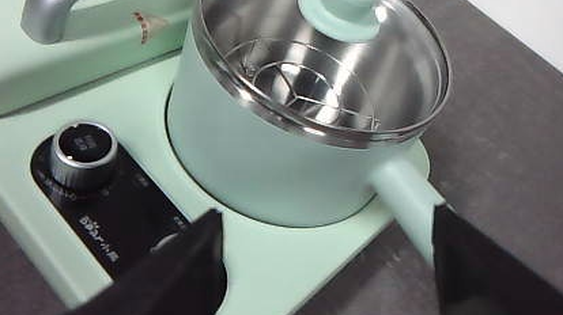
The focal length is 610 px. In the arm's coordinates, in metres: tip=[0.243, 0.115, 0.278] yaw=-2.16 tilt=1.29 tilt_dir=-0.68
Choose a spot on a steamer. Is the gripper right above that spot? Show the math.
Steamer: at (268, 151)
Where the gripper would land: below the picture
Error right in the picture ≈ 0.012 m
Error up in the picture ≈ 0.153 m
Picture right, in the arm's axes = (cos(yaw), sin(yaw)) = (cos(-2.16), sin(-2.16)) = (-0.556, -0.831)
Picture up, in the arm's axes = (-sin(yaw), cos(yaw)) = (0.831, -0.556)
Move = error right × picture right + error up × picture up = 0.012 × (-0.556, -0.831) + 0.153 × (0.831, -0.556) = (0.120, -0.095) m
Target = tip + move = (0.243, 0.115) + (0.120, -0.095) = (0.363, 0.020) m
Length of the move = √(0.120² + (-0.095)²) = 0.153 m
Lined up (within 0.02 m)? 0.153 ≥ 0.02, so no
